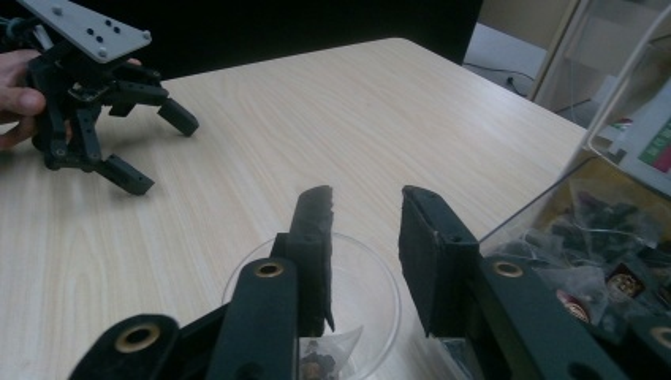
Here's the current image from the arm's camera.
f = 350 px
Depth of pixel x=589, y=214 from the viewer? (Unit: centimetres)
20.3 cm
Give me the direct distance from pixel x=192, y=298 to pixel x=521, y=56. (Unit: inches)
91.8 in
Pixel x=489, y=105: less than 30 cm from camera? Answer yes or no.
no
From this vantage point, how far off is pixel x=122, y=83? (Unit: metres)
0.317 m
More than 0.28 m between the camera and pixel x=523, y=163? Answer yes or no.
yes
